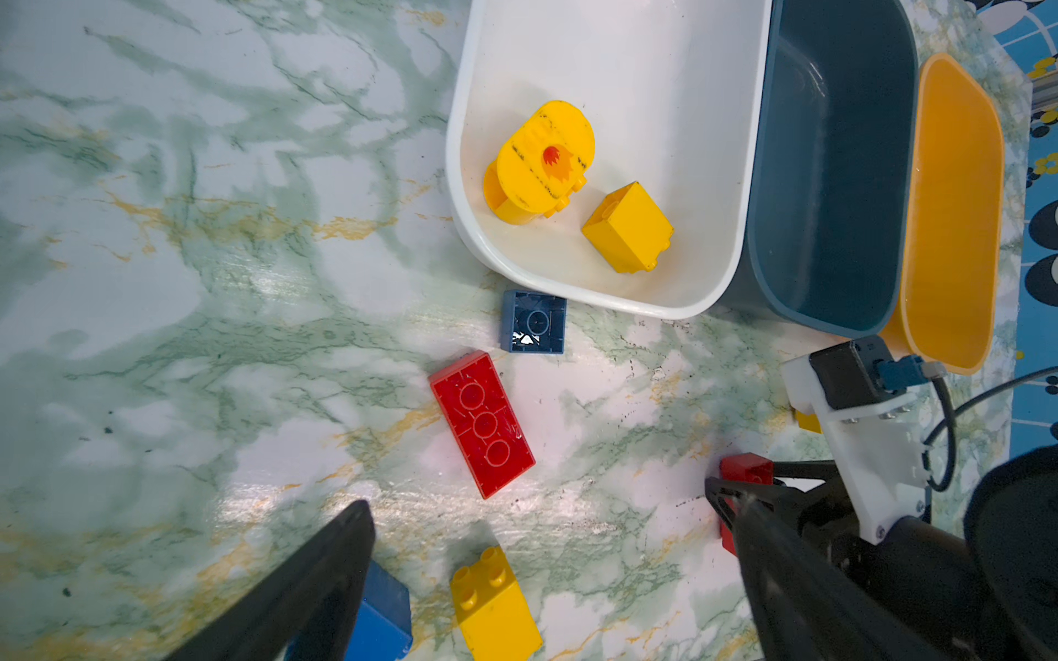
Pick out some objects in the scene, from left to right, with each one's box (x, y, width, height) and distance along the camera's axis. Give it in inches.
blue toy brick: [344, 560, 69, 101]; 6.4 in
white plastic bin: [446, 0, 324, 318]; 10.4 in
yellow toy brick: [450, 546, 93, 115]; 7.2 in
yellow toy brick: [483, 101, 112, 124]; 7.5 in
blue toy brick: [500, 290, 67, 64]; 8.4 in
yellow toy brick: [582, 182, 92, 91]; 8.5 in
dark blue plastic bin: [722, 0, 196, 337]; 12.6 in
orange plastic bin: [882, 53, 123, 321]; 14.4 in

